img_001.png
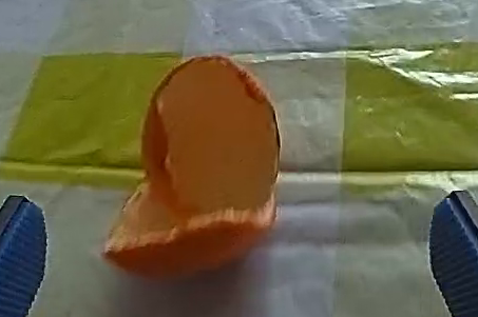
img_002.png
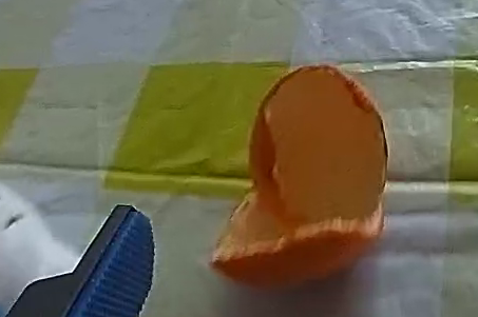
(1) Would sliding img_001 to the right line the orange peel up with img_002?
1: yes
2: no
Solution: 1
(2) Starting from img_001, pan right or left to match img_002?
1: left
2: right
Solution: 1
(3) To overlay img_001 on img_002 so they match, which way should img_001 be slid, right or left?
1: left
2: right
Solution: 2
